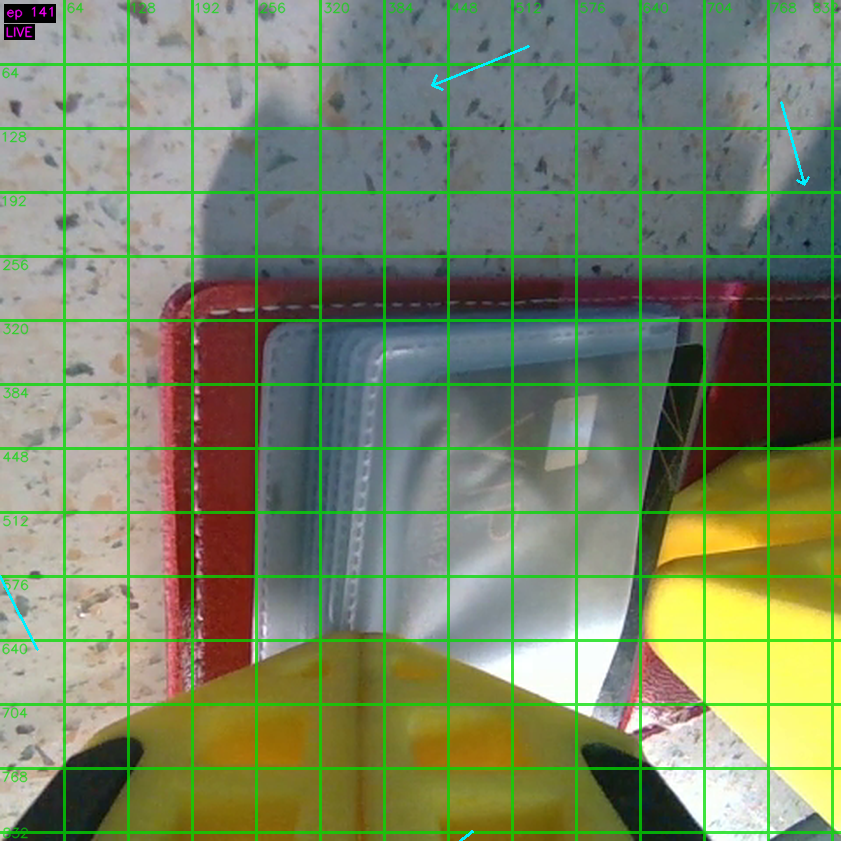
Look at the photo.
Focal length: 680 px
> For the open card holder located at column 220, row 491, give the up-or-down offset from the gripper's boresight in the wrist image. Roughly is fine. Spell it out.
up three centimetres
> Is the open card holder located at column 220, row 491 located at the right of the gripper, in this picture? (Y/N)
N
